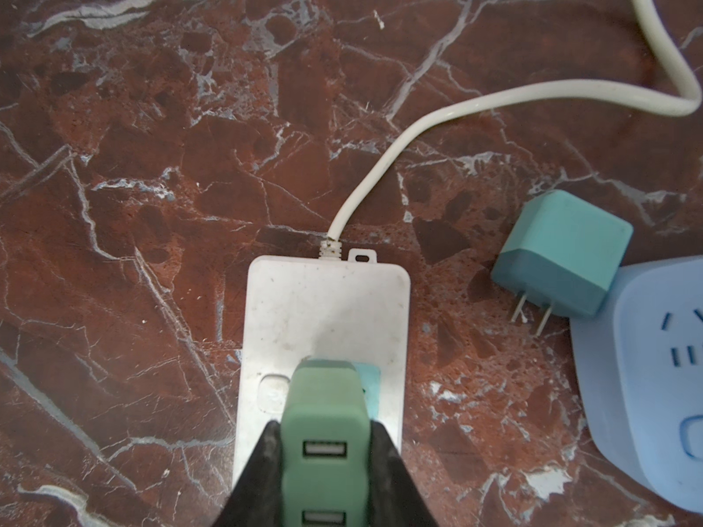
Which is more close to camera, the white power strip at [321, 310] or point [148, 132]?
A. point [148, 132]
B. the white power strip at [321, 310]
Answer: B
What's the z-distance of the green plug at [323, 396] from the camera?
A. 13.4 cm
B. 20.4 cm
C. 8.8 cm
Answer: C
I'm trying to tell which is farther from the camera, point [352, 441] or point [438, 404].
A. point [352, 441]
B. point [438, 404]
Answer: B
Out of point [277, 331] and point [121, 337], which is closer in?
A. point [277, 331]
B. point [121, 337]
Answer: A
